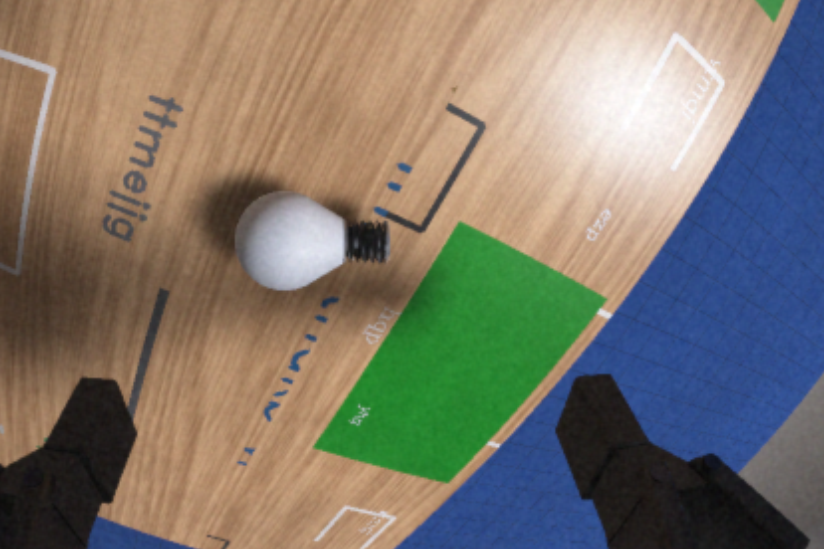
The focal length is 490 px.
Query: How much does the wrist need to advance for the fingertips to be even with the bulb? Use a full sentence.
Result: The axial distance from the jaws to the bulb is 25 mm.
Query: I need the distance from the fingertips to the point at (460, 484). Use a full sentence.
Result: The distance from the fingertips to the point at (460, 484) is 122 mm.
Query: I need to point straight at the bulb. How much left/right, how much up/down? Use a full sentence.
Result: To aim the arm at the bulb, jog it 11 mm to the left and 33 mm up.
